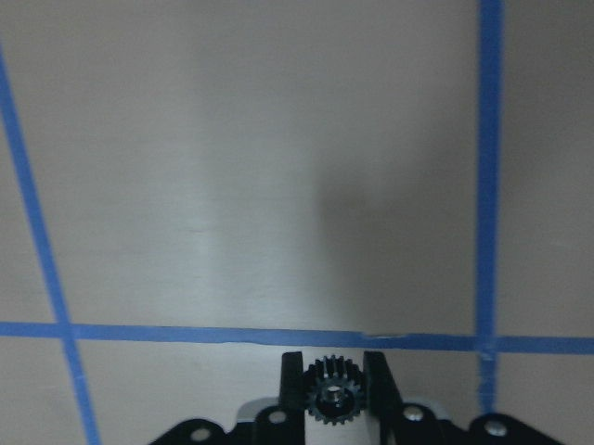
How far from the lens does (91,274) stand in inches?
10.14

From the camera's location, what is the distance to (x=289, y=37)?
0.676 ft

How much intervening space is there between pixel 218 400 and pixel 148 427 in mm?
56

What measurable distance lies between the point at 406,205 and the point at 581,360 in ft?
0.43

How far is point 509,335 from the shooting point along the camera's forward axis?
236 mm

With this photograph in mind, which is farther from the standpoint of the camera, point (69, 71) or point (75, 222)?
point (75, 222)

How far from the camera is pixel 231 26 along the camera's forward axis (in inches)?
8.18

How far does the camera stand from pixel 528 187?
21.2 cm

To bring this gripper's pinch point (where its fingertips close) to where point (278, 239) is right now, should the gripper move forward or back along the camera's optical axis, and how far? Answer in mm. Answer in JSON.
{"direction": "forward", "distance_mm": 77}

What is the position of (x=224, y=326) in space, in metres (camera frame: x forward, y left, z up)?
(0.257, 0.045, -0.061)

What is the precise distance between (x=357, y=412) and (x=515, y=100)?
0.16m

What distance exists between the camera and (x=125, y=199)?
24.1 cm

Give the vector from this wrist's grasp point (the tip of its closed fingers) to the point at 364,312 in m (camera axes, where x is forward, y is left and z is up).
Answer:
(0.083, -0.024, 0.007)

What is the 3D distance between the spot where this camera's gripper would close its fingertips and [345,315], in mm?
86

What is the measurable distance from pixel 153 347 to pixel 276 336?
0.259 ft

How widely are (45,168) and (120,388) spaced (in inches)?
5.78

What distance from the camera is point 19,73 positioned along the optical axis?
0.744 ft

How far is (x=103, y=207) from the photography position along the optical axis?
0.24 meters

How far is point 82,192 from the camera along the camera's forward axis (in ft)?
0.80

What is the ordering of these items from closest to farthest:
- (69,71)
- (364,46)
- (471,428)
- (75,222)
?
1. (471,428)
2. (364,46)
3. (69,71)
4. (75,222)

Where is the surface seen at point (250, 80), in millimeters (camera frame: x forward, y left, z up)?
(214, 25, 72)

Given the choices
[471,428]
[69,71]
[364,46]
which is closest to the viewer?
[471,428]

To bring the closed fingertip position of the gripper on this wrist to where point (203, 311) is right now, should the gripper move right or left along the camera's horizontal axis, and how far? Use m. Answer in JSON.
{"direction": "left", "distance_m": 0.069}

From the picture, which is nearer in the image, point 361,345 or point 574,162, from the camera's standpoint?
point 574,162

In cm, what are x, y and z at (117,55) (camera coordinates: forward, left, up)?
(21.8, 9.2, 8.6)

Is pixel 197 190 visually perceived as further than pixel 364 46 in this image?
Yes

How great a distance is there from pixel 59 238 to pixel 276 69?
0.16 metres
